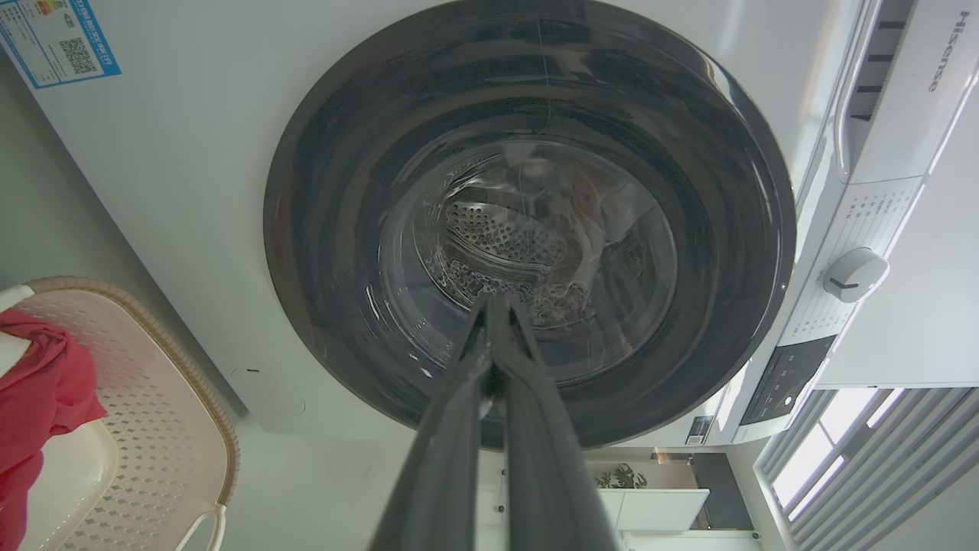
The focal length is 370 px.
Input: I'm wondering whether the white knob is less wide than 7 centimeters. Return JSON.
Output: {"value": true}
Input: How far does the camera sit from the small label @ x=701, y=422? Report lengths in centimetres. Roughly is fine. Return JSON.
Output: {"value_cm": 45}
